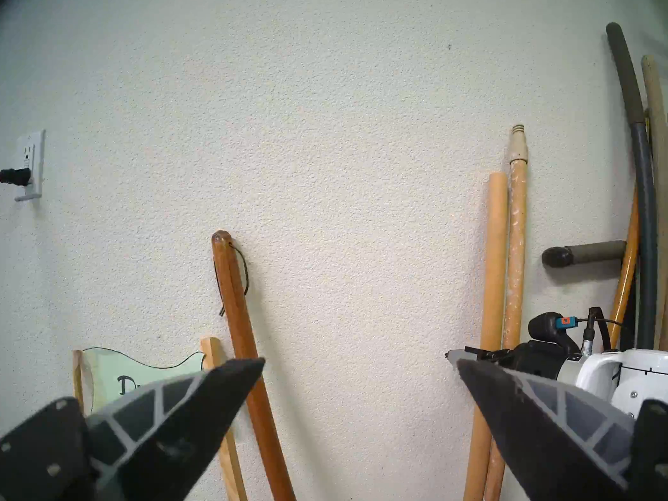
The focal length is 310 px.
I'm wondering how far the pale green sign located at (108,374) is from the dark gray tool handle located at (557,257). ~30 inches
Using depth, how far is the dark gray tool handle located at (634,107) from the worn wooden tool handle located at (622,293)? ~14 inches
